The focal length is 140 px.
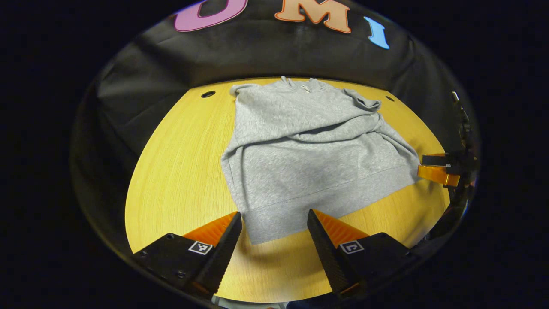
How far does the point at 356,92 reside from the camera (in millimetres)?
288

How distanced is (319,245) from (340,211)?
89mm

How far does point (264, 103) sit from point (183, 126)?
0.22m

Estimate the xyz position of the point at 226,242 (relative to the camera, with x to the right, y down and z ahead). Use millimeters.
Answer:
(-38, 76, 84)

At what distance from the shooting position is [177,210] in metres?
0.16

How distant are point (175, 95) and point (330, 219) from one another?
70.6 centimetres

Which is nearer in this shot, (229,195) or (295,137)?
(229,195)

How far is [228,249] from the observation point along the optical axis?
3.29 inches

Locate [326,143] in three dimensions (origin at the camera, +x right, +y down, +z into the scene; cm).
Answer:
(9.3, -3.0, 23.6)

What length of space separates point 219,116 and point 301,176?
0.806 ft

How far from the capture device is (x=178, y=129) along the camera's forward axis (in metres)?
0.28

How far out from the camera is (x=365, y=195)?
0.17 metres

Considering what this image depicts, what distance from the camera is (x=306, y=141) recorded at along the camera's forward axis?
0.749 feet

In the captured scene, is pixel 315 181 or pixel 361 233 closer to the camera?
pixel 361 233

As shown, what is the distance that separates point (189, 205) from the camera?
0.17m

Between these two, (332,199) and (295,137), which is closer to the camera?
(332,199)

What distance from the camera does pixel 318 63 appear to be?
0.40 m

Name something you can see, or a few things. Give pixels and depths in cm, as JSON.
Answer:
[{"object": "grey sweatshirt", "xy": [308, 159], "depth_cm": 21.2}, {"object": "yellow wooden table", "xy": [179, 171], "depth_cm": 20.4}]
